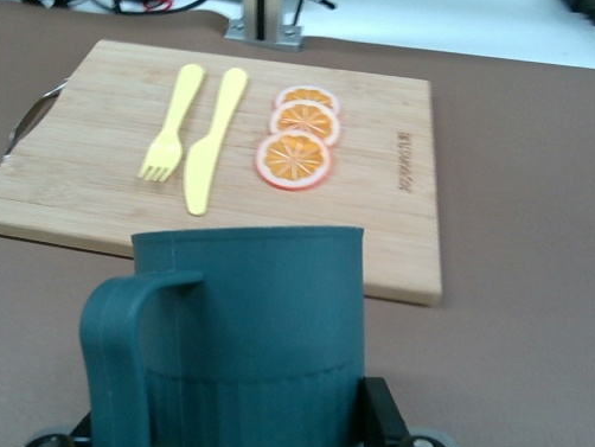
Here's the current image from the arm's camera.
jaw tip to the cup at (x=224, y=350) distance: 0.059m
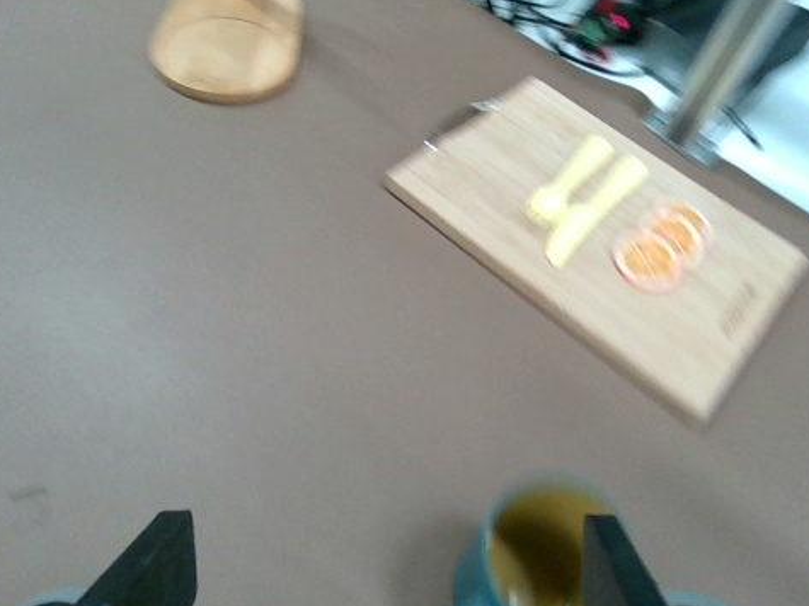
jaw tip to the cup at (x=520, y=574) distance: 0.271m
